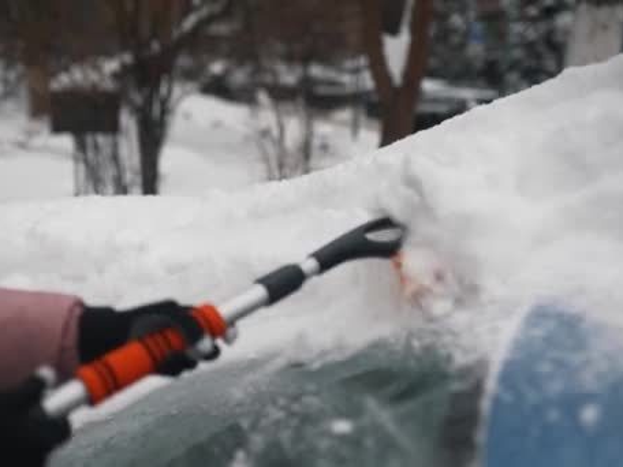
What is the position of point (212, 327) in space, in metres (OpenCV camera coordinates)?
(-0.20, 0.19, 1.30)

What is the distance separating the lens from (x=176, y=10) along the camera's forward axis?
567 cm

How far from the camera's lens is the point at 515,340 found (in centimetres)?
120

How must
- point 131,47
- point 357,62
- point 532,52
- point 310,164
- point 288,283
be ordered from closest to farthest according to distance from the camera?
point 288,283, point 131,47, point 310,164, point 357,62, point 532,52

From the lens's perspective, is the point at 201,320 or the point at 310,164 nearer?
the point at 201,320

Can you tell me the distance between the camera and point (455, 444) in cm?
110

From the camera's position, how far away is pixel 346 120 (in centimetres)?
1492

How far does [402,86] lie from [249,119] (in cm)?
690

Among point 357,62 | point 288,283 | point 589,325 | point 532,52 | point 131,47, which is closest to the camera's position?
point 589,325

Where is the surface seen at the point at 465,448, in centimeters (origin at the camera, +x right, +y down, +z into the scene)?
(26, 36, 108)

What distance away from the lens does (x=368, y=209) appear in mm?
1727

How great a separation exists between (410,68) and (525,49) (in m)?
11.2

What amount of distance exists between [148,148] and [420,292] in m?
4.09

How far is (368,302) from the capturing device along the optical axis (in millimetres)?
1632

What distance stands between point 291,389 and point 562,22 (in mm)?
14422

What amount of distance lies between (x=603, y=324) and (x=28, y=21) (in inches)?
273

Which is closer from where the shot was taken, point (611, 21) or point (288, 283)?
point (288, 283)

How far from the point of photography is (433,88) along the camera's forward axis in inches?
484

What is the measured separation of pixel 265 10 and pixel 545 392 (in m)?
8.04

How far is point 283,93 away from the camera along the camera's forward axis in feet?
26.3

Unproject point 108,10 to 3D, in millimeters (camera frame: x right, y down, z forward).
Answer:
(-1622, -1786, 5071)

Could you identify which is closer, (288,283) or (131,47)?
(288,283)

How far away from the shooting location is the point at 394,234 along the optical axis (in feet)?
5.16
